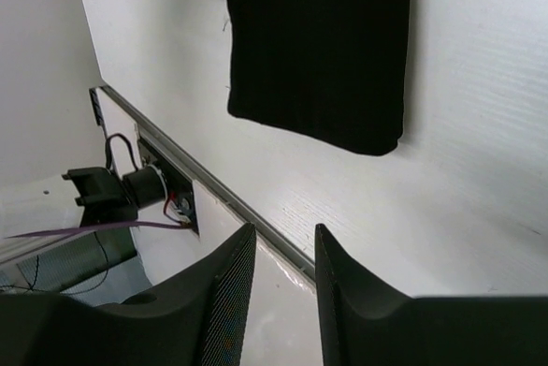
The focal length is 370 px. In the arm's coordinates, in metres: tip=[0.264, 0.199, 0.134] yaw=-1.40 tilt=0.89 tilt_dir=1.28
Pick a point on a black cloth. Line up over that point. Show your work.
Black cloth: at (321, 24)
Spot straight below the gripper: (442, 147)
Gap right in the picture: about -0.091 m
Gap up in the picture: about 0.061 m
Picture right, in the arm's axes = (cos(yaw), sin(yaw)) = (cos(-1.40), sin(-1.40)) = (0.170, -0.985)
Picture up, in the arm's axes = (-sin(yaw), cos(yaw)) = (0.985, 0.170)
Move = gap right * picture right + gap up * picture up = -0.091 * (0.170, -0.985) + 0.061 * (0.985, 0.170) = (0.045, 0.100) m
New position = tip + move = (0.264, 0.199) + (0.045, 0.100) = (0.309, 0.299) m
Distance to move = sqrt(0.045^2 + 0.100^2) = 0.110 m
Already lined up (within 0.02 m)? 0.110 >= 0.02, so no
